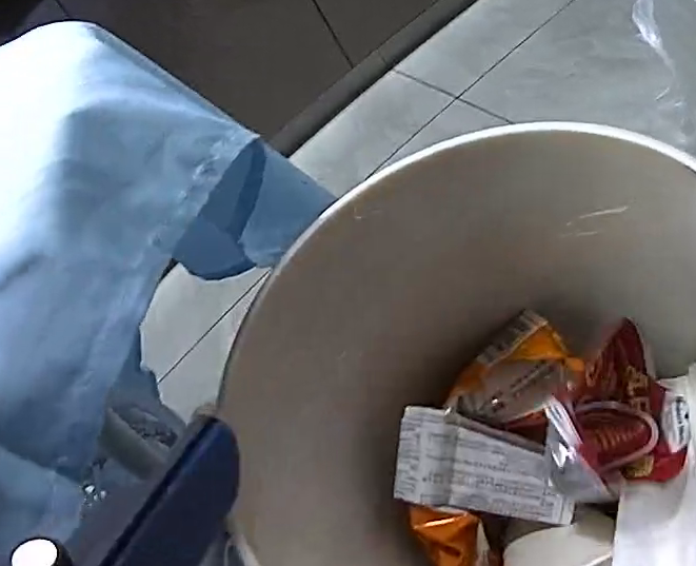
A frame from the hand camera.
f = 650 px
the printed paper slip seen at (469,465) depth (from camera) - 273 mm
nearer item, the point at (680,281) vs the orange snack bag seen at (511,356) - The point at (680,281)
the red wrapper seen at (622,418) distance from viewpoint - 237 mm
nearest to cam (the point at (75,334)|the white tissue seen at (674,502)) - The point at (75,334)
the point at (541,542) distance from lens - 253 mm
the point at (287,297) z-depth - 259 mm
